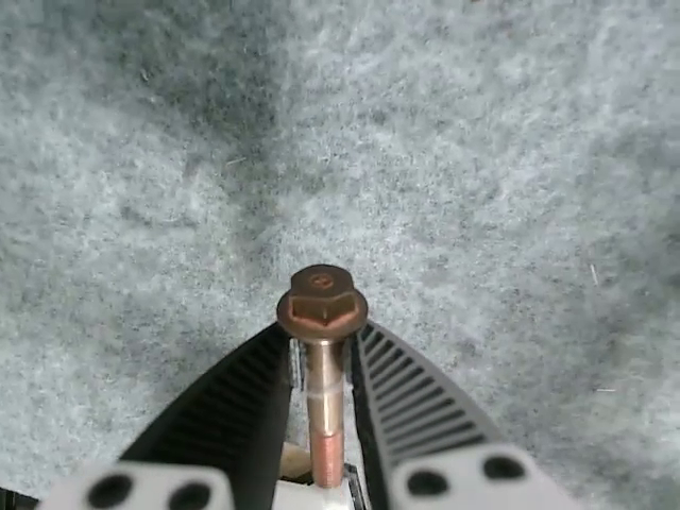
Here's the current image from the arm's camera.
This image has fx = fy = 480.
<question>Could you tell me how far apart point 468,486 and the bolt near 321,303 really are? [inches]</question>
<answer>2.0 inches</answer>
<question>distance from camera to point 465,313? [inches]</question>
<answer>7.3 inches</answer>
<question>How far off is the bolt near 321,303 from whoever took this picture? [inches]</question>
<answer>4.4 inches</answer>
